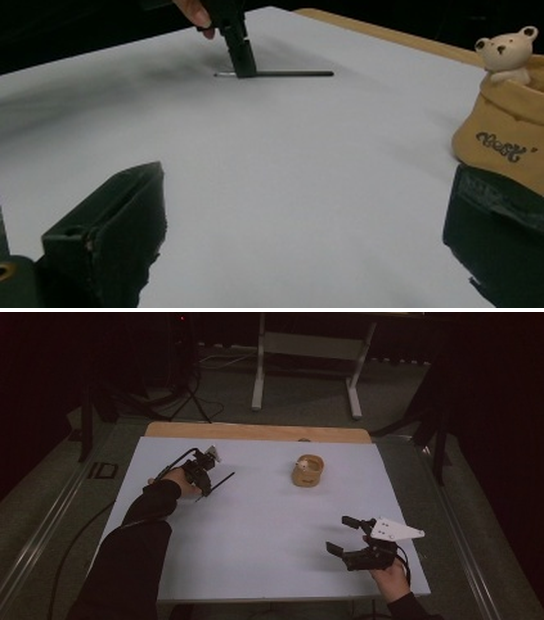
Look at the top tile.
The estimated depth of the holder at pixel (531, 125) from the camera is 23.4 centimeters.
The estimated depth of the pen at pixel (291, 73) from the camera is 44.5 centimeters.
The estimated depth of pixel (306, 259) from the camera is 22.5 centimeters.
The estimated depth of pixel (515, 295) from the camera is 7.0 centimeters.
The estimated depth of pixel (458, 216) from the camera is 8.6 centimeters.
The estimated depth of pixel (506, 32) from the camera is 159.8 centimeters.
